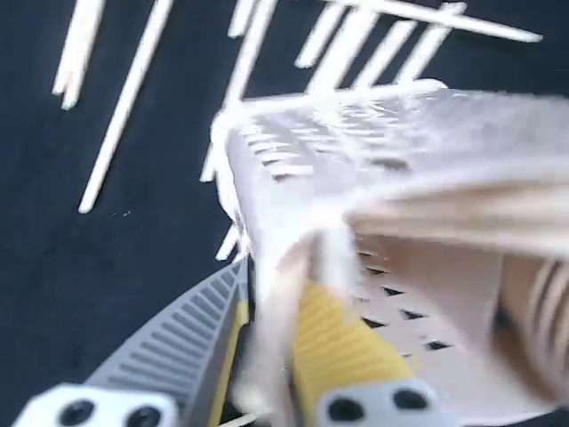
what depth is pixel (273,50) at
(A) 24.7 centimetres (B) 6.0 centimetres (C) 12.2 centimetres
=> (A) 24.7 centimetres
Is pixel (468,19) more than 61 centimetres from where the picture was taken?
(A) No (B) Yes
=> (A) No
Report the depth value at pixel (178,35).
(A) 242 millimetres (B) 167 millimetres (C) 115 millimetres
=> (A) 242 millimetres
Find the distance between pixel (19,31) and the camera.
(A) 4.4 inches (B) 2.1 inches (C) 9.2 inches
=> (C) 9.2 inches
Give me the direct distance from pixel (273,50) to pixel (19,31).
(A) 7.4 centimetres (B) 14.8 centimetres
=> (B) 14.8 centimetres
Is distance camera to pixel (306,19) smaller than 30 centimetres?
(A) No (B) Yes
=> (B) Yes
